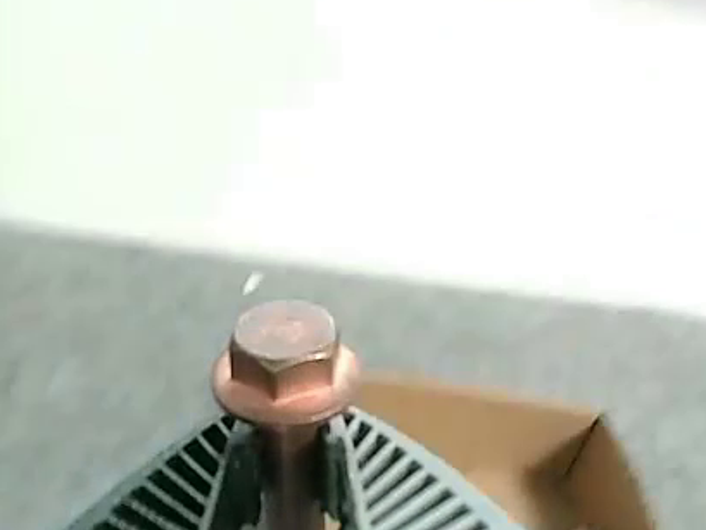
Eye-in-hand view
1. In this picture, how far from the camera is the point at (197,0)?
0.436 m.
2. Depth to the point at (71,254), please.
0.473 m.
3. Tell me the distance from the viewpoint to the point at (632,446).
0.455 m.
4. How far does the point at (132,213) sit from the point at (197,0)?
0.142 m.
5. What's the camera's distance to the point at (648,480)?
0.433 m.
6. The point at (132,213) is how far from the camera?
0.502 m.
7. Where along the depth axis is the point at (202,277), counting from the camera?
0.487 m.
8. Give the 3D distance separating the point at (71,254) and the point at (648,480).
0.360 m.
